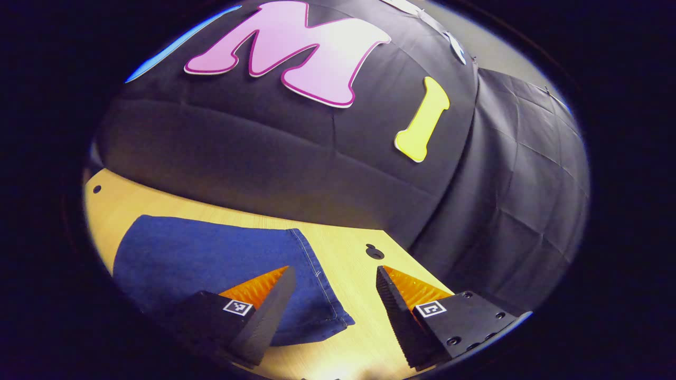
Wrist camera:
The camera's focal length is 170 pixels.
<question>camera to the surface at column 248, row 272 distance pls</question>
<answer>Around 22.7 centimetres</answer>
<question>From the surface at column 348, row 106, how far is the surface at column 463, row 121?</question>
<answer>Around 50.8 centimetres</answer>
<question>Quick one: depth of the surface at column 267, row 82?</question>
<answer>Around 21.7 centimetres</answer>
